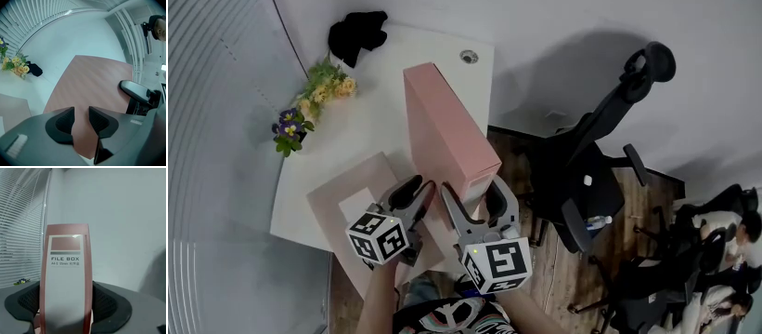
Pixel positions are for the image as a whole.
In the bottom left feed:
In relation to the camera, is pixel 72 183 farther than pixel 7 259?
Yes

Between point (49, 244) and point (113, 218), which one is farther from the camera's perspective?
point (113, 218)

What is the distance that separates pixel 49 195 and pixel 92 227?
625mm

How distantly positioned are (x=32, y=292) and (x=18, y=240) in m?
0.57

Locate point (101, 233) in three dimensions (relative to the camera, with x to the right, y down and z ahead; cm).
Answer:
(18.2, -16.2, 67.4)

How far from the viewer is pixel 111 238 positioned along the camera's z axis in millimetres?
640

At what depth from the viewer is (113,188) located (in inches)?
23.74

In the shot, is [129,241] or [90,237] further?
[90,237]

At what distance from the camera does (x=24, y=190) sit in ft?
1.22

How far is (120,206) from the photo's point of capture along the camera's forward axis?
1.952 feet

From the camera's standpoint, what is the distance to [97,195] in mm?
674

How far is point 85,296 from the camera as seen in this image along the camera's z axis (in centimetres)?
7.0

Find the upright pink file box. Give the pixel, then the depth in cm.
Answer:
(66, 266), 7.5 cm

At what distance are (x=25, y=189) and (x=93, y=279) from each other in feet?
3.66

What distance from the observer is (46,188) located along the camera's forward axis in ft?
1.97

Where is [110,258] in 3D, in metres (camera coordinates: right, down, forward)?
(0.249, 0.072, 0.643)

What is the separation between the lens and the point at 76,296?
0.223 ft
